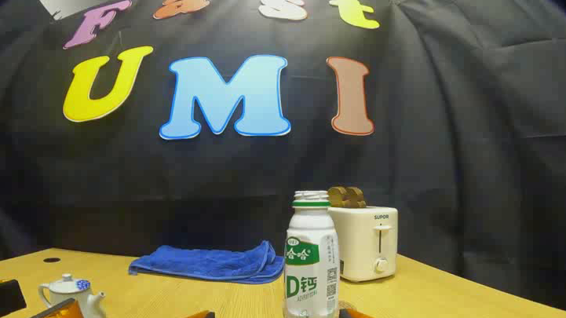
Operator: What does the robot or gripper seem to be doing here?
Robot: Reaching for the bottle
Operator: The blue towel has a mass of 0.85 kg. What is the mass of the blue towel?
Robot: The blue towel has a mass of 0.85 kg.
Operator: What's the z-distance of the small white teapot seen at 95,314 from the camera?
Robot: Around 189 mm
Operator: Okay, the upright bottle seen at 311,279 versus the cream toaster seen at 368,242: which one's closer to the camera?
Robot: The upright bottle
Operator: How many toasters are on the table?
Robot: Just one
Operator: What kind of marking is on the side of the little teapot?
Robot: The white teapot has a blue decorative design on its side.
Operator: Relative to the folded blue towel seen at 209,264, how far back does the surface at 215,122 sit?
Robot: Around 182 mm
